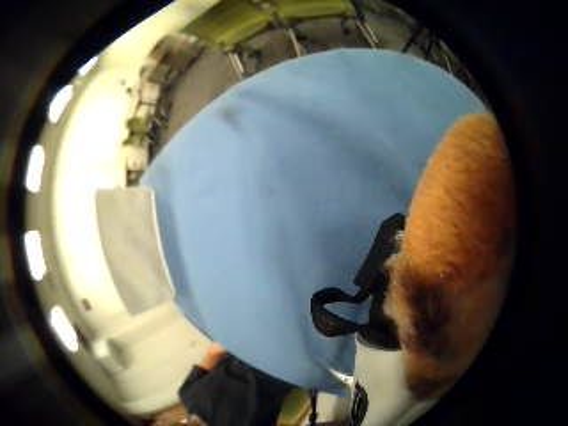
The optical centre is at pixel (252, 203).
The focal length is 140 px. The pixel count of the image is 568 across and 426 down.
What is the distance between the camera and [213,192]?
0.180 metres

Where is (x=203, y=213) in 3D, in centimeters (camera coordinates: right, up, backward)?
(-7.2, -1.5, -19.4)

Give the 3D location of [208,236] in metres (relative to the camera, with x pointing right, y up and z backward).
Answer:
(-0.063, -0.048, -0.190)

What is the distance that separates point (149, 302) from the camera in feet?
0.855

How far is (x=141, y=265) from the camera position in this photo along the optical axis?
0.867 feet

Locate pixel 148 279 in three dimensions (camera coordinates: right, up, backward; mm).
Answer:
(-270, -197, -271)

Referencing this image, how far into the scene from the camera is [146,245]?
0.282 m

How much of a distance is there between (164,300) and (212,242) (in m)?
0.312

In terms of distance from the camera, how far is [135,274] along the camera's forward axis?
249 millimetres

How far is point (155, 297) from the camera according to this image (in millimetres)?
275

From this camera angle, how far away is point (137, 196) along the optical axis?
27.1 cm

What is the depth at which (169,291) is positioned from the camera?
30.9 cm

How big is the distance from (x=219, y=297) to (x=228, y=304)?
0.019 m

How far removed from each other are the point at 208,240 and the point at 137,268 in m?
0.255

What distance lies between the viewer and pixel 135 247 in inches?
10.25
